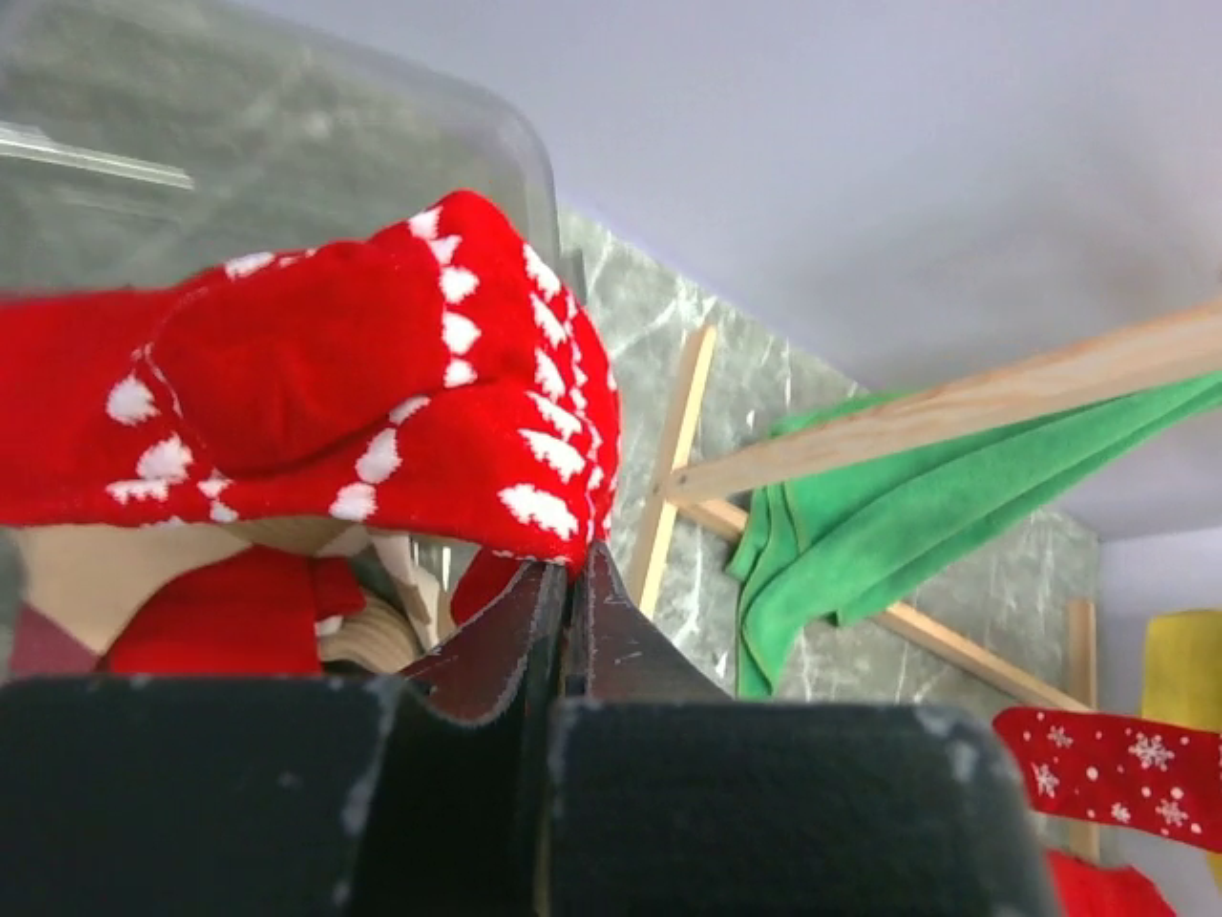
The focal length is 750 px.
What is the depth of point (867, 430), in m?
0.375
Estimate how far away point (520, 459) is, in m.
0.126
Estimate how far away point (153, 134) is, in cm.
38.6
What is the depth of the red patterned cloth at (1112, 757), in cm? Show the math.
True size ≈ 7.2 cm
Endpoints: (1100, 821), (1120, 716)
Apparent size = √((1120 - 1100)² + (821 - 716)²) = 107 px
Depth = focal length · true size / apparent size = 750 · 7.2 / 107 = 50.5 cm
